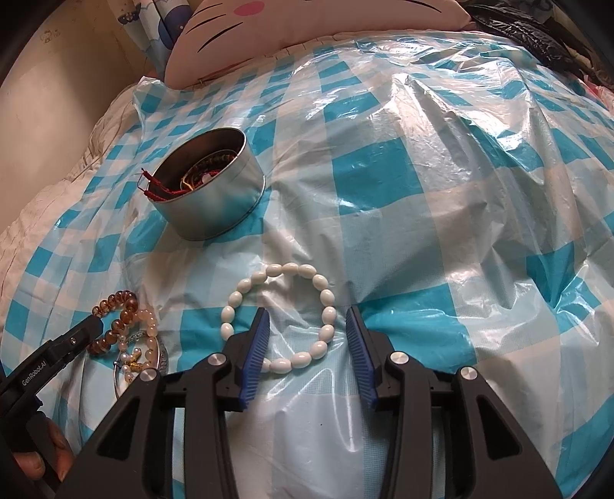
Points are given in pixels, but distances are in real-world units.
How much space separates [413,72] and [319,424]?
1.401 feet

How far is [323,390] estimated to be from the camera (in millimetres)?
88

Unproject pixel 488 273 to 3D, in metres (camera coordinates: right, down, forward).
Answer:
(0.096, 0.009, 0.099)

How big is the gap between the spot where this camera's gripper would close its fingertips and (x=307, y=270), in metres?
0.029

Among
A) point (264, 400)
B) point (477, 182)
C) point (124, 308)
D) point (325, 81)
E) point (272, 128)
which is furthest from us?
point (325, 81)

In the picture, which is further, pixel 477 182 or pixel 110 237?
pixel 110 237

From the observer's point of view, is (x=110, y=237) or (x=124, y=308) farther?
(x=110, y=237)

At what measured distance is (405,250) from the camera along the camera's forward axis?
120 millimetres

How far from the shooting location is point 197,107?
48.5cm

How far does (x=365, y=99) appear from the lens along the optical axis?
196mm

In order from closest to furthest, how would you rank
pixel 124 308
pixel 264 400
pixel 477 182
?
pixel 264 400 → pixel 477 182 → pixel 124 308

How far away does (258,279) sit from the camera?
13.6 cm

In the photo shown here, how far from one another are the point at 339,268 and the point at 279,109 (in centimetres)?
23.8

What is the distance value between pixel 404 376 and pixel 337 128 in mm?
192

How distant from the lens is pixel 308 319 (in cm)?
12.0

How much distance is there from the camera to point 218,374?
2.72 inches

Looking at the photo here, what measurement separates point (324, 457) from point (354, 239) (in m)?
0.110

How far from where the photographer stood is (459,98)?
17.0 cm

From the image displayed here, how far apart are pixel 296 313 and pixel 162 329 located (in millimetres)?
99

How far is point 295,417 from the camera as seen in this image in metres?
0.078

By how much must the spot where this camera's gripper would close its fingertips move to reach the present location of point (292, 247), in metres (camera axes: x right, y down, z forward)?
(-0.010, -0.043, 0.016)

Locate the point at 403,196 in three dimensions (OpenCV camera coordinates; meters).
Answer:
(0.058, -0.037, 0.133)

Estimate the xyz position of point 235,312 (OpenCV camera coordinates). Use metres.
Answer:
(-0.042, 0.031, 0.129)

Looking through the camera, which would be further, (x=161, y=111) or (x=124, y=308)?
(x=161, y=111)

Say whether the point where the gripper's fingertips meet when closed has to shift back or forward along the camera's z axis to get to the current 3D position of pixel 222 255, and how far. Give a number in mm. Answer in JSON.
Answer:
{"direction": "forward", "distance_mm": 32}

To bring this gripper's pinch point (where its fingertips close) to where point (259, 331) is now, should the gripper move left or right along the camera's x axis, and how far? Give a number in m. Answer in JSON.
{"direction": "left", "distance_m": 0.023}

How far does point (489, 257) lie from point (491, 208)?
0.099 ft
